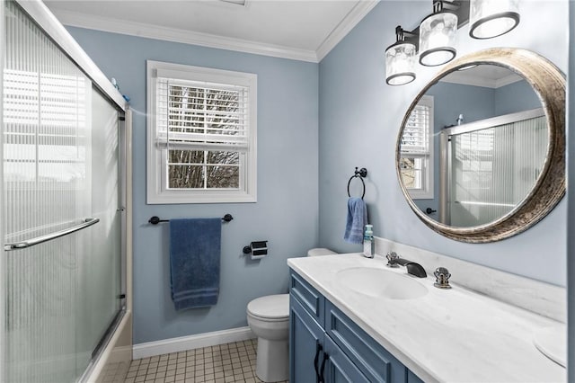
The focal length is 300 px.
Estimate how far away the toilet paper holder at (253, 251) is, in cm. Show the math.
Edges: (242, 250), (268, 250)
Actual span ≈ 20.4 cm
Span in the image = 268 - 242 = 26 px
Distance from the camera = focal length · actual span / span in the image = 300 · 20.4 / 26 = 235.4 cm
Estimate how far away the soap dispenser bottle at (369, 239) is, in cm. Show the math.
Edges: (368, 224), (368, 258)
Actual span ≈ 19.5 cm
Span in the image = 258 - 224 = 34 px
Distance from the camera = focal length · actual span / span in the image = 300 · 19.5 / 34 = 172.1 cm
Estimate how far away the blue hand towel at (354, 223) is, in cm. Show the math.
Edges: (359, 197), (354, 243)
Actual span ≈ 28.4 cm
Span in the image = √((359 - 354)² + (243 - 197)²) = 46 px
Distance from the camera = focal length · actual span / span in the image = 300 · 28.4 / 46 = 185.2 cm
